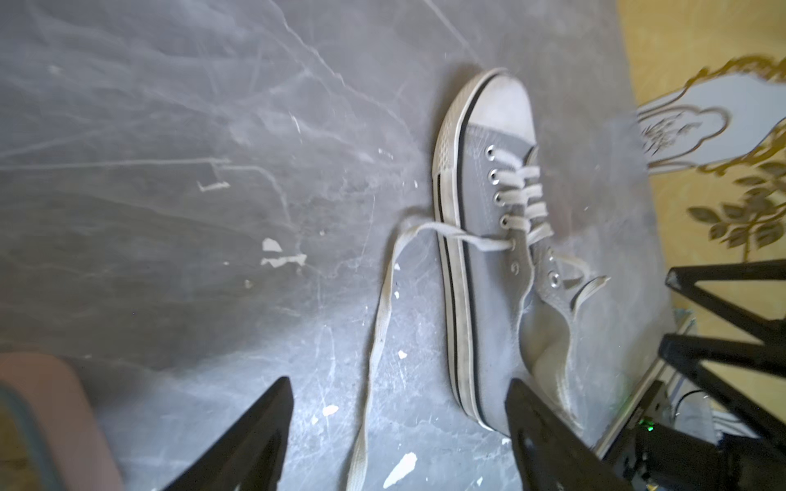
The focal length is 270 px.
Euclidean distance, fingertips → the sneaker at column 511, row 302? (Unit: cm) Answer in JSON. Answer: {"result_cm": 13.3}
